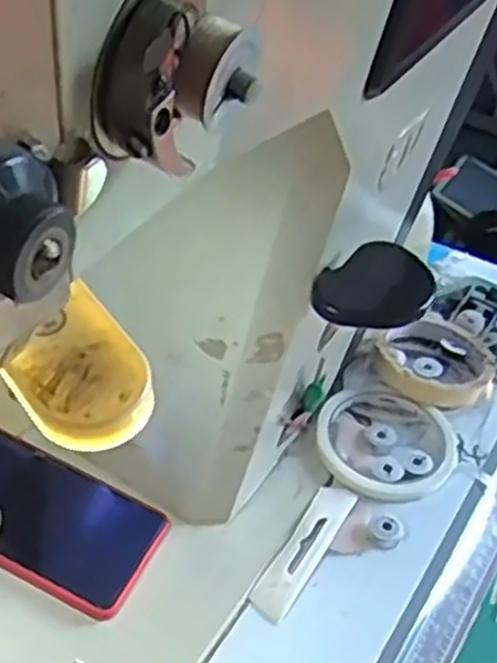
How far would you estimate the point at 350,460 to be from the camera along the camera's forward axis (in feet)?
1.88

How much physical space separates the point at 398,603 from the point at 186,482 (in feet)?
0.48

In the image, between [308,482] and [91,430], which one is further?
[308,482]

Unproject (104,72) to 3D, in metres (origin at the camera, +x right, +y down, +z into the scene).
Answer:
(-0.028, -0.049, 0.169)

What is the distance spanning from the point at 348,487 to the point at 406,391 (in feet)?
0.30

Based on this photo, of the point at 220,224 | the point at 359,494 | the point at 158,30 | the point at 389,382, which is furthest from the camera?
the point at 389,382

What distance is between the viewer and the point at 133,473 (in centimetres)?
51.3

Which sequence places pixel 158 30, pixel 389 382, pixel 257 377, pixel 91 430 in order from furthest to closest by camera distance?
pixel 389 382
pixel 257 377
pixel 91 430
pixel 158 30

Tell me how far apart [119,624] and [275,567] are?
0.330 ft

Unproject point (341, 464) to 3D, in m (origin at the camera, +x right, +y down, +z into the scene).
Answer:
(0.061, 0.088, 0.554)

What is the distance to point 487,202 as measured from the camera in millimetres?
2199

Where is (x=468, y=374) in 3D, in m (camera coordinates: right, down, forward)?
(0.163, 0.034, 0.641)

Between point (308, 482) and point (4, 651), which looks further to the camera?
point (308, 482)

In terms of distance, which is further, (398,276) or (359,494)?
(359,494)

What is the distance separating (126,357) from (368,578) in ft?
1.07

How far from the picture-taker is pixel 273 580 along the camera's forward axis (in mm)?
489

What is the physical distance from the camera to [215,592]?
1.570 ft

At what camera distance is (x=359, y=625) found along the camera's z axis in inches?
18.80

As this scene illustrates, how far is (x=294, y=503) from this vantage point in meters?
0.54

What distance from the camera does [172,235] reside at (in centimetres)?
38.3

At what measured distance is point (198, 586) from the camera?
47.8 centimetres

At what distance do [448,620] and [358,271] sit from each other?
0.24 metres
